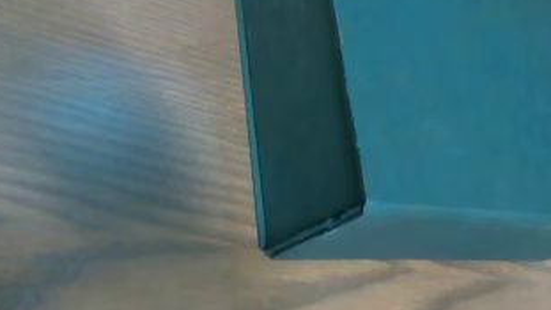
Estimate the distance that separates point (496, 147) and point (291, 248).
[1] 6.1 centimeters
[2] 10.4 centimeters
[2] 10.4 centimeters
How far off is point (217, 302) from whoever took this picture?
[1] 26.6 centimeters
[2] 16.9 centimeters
[1] 26.6 centimeters
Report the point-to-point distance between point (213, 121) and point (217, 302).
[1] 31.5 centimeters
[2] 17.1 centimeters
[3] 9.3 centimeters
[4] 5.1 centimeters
[3] 9.3 centimeters
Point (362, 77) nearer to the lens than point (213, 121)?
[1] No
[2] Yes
[2] Yes
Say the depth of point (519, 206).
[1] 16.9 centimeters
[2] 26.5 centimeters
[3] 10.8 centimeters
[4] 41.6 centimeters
[2] 26.5 centimeters
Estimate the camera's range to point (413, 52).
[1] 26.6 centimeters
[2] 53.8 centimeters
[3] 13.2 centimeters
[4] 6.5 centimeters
[1] 26.6 centimeters
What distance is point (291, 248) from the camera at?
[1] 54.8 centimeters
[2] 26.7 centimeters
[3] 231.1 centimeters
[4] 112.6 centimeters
[2] 26.7 centimeters
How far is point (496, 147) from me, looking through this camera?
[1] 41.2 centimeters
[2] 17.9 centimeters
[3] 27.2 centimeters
[3] 27.2 centimeters
